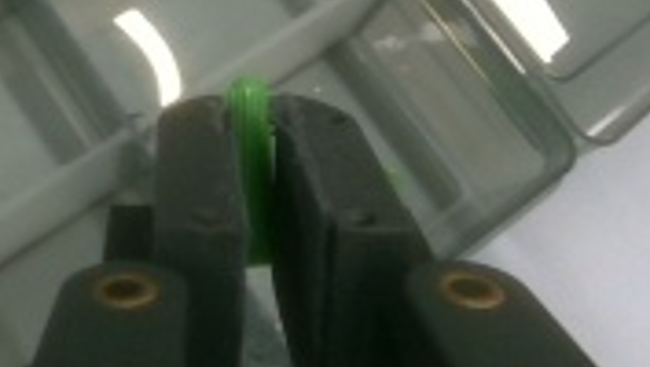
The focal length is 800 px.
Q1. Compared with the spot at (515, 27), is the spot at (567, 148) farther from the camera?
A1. No

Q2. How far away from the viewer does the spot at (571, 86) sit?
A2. About 19.9 centimetres

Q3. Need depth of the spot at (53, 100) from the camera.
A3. About 16.6 centimetres

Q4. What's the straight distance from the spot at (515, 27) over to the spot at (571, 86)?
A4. About 1.9 centimetres

